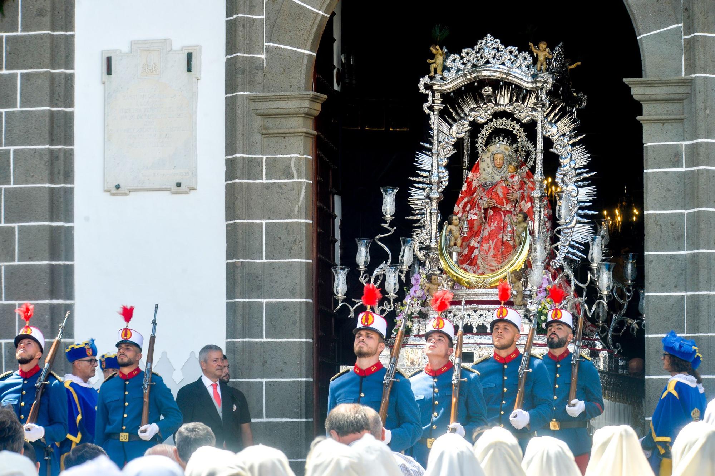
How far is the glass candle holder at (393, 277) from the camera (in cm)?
2090.6
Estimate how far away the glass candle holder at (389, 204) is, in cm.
2110.9
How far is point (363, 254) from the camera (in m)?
20.984
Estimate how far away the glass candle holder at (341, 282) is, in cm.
2062.5
